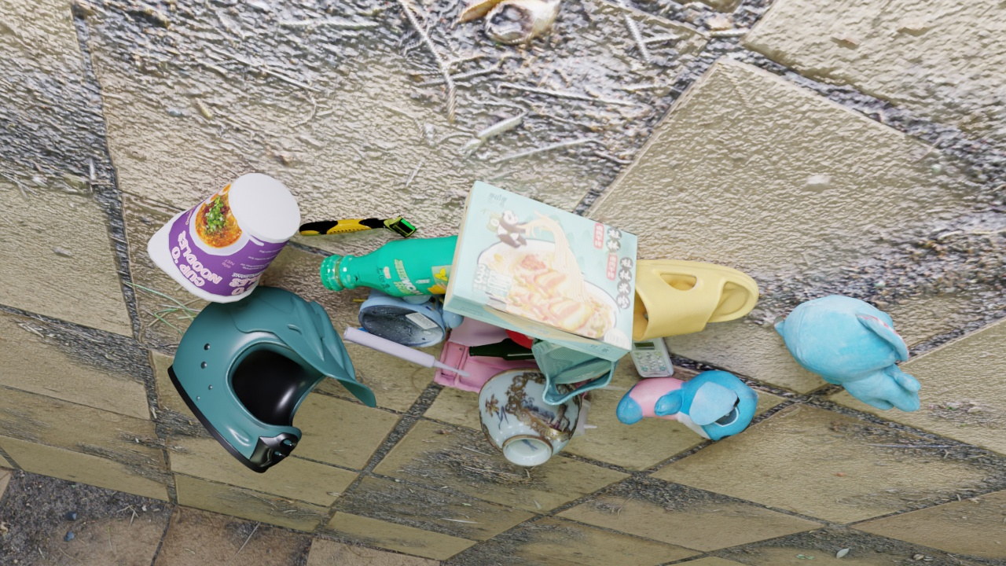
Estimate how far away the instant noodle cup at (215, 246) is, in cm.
80.4
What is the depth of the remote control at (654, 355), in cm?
100.0
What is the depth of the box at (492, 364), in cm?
106.5
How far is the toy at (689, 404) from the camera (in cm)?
105.8
